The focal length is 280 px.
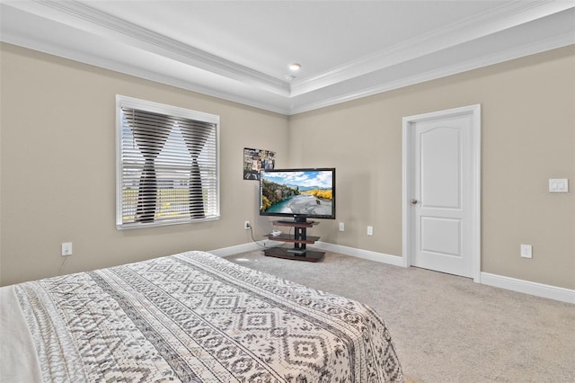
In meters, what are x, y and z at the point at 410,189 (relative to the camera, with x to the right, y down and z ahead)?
(1.65, -0.03, 3.82)

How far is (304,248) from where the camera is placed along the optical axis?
432 cm

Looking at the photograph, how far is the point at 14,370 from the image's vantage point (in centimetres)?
80

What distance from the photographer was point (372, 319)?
1.22m

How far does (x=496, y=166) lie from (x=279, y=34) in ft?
8.88

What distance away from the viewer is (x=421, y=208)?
376 cm

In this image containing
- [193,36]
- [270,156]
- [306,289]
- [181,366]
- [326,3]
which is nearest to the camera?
[181,366]

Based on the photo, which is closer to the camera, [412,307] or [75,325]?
[75,325]

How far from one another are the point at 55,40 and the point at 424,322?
4177 mm

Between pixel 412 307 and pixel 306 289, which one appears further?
pixel 412 307

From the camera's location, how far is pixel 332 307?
4.01ft

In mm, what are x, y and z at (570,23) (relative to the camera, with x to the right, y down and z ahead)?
(2492, -1478, 2512)

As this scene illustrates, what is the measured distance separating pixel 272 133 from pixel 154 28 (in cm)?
244

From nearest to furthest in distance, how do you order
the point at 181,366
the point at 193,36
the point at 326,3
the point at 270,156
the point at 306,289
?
the point at 181,366, the point at 306,289, the point at 326,3, the point at 193,36, the point at 270,156

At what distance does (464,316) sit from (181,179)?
11.2ft

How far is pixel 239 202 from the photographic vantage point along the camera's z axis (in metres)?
4.42

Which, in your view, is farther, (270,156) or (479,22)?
(270,156)

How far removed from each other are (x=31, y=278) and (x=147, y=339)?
2643 mm

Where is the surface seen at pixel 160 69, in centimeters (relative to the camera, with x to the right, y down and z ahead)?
(-151, -145, 338)

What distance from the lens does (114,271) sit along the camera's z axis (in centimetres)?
173

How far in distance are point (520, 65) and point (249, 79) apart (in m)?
3.06

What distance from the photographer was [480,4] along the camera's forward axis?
96.8 inches

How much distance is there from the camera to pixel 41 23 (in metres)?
2.46
